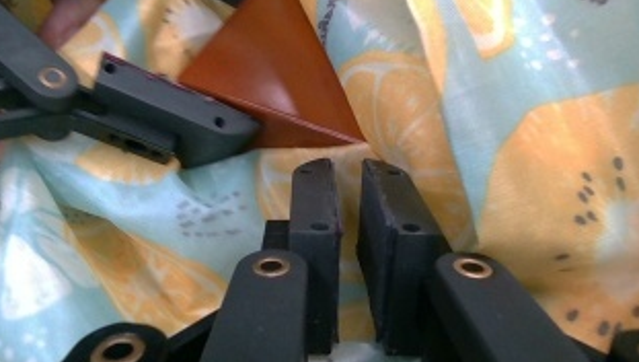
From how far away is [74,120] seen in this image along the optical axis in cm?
11.6

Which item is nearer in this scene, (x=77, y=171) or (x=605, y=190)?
(x=605, y=190)

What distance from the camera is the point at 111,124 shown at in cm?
12.1

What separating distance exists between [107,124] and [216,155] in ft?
0.107

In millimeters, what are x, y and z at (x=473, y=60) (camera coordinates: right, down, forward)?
(33, -26, 97)

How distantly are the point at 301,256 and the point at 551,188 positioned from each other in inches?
2.26

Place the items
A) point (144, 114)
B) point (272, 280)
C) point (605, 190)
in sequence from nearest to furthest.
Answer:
1. point (272, 280)
2. point (605, 190)
3. point (144, 114)

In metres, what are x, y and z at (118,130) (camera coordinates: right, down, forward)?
(-0.056, -0.014, 0.122)

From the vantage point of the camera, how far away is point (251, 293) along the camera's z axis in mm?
65

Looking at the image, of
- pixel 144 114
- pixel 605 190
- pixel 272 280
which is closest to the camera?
pixel 272 280

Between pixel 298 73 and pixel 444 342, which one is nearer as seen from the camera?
pixel 444 342

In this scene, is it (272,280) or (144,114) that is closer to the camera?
(272,280)

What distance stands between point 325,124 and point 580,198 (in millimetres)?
71

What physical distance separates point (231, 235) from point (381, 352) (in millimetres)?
62

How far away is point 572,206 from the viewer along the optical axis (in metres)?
0.095

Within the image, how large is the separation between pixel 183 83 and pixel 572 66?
0.107 meters

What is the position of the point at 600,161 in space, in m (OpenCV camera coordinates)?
(0.060, -0.004, 0.097)

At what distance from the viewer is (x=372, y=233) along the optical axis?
91 mm

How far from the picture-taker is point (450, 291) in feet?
0.220

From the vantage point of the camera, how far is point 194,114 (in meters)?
0.127

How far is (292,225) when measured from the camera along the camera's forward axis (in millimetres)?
81

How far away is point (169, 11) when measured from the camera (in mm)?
144
